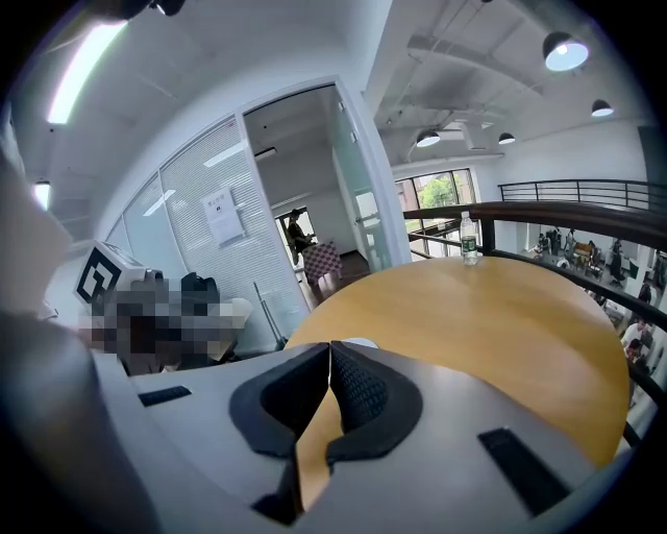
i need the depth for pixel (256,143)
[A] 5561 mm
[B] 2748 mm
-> B
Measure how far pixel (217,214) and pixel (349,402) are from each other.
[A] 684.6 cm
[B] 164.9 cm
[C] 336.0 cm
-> B
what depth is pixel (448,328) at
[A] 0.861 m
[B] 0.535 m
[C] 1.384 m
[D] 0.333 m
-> D
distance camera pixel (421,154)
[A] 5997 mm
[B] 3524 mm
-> B
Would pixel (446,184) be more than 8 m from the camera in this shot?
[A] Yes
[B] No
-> B
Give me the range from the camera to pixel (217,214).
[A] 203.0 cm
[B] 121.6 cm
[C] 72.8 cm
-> B
